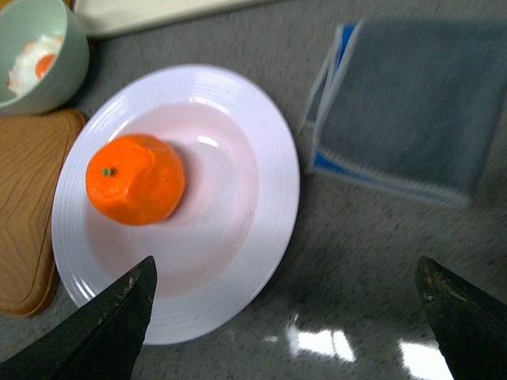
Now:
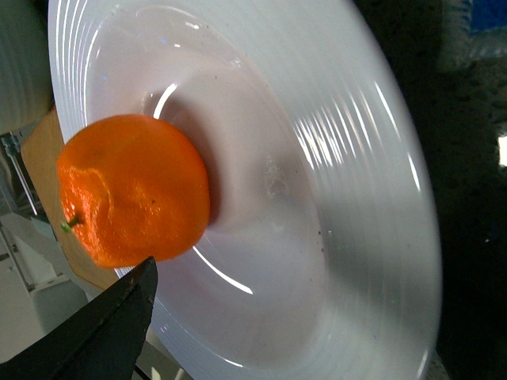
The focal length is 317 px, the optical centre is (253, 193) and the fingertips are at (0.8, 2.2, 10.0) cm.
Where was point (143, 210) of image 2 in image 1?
[159, 182]
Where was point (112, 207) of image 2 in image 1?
[148, 172]
